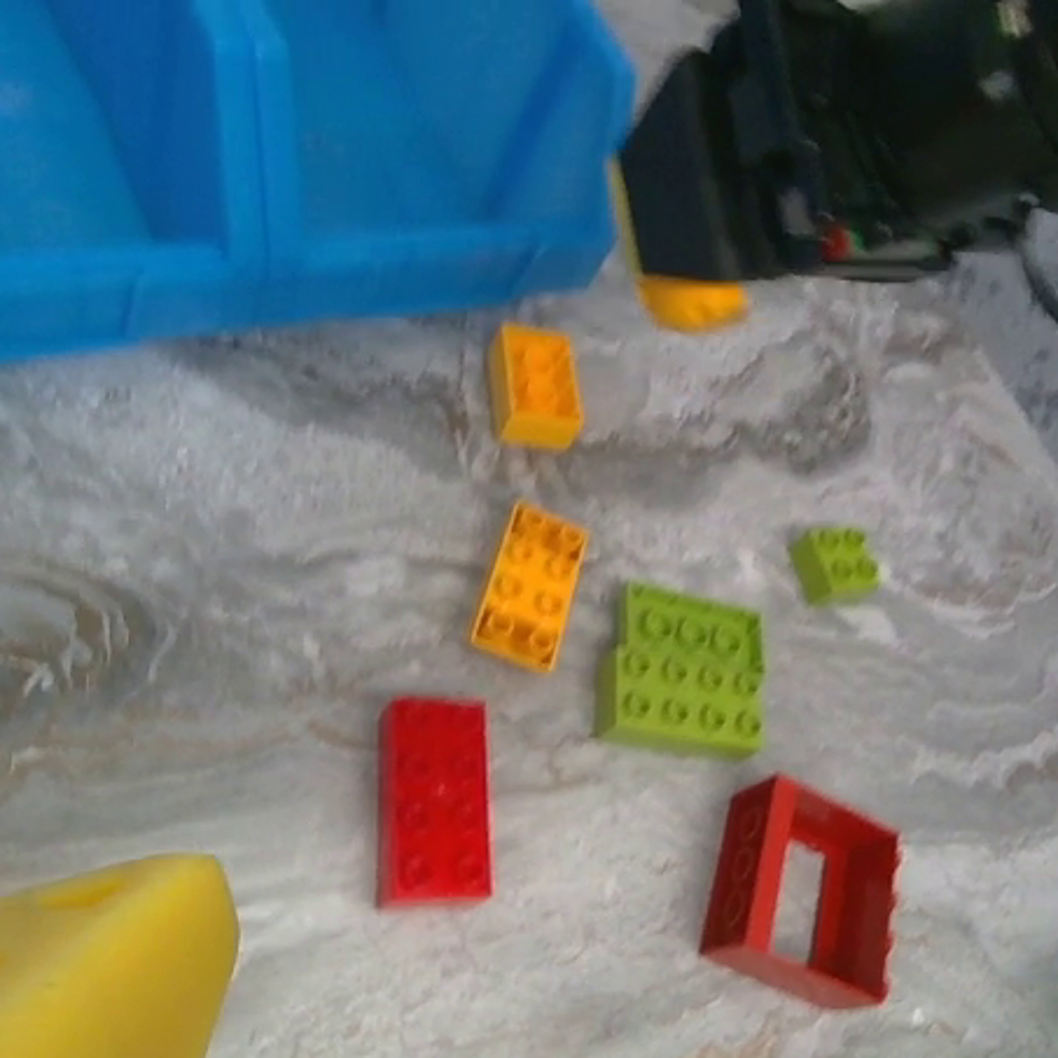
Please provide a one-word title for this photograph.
Bricks
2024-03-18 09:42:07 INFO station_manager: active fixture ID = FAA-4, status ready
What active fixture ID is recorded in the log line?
The active fixture ID recorded is FAA-4.
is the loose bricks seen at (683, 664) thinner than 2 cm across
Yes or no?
No
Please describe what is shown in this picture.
Several plastic toy building pieces lie on a grey, marble-patterned surface beside a blue plastic container, with dark equipment at the upper right and a yellow object at the lower left.
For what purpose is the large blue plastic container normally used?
Storing small items
